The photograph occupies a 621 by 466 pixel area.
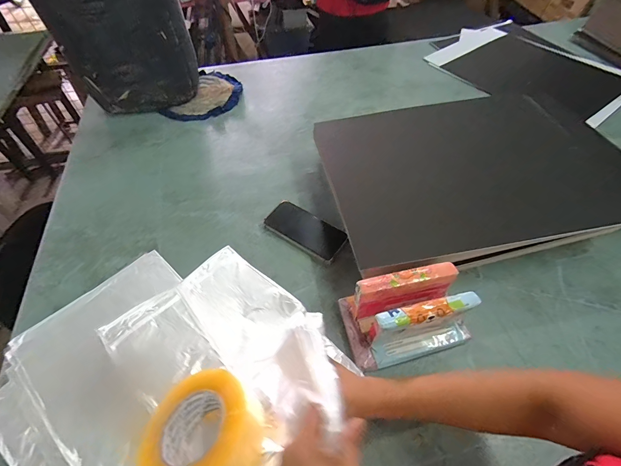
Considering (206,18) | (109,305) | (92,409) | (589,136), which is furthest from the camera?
(206,18)

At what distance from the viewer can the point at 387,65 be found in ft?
3.372

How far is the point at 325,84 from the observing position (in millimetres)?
979

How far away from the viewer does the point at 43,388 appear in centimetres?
45.2

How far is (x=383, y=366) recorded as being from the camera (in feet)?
1.594

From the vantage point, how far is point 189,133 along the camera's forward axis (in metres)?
0.836

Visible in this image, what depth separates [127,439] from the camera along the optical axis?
1.384 feet

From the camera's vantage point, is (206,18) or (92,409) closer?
(92,409)

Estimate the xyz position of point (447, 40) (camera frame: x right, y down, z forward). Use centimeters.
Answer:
(50.4, -71.1, 117.0)

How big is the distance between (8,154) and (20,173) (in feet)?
0.407

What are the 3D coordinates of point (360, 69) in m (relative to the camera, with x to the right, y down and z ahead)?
(0.163, -0.535, 1.034)

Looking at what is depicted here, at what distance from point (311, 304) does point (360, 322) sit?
0.094 m

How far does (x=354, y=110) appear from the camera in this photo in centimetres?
86.8

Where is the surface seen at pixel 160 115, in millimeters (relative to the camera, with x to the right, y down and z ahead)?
(-426, -332, 889)

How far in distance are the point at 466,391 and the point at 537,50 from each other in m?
1.352

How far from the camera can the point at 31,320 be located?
52.8 cm

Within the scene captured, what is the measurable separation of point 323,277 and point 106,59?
2.427ft

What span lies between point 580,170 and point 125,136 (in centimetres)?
107.1

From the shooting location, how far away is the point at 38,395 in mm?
449

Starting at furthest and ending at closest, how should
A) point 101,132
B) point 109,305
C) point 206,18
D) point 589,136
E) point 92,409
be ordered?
point 206,18, point 101,132, point 589,136, point 109,305, point 92,409

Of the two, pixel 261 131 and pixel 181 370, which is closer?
pixel 181 370

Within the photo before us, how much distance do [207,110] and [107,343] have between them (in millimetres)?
663

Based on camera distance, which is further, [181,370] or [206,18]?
[206,18]
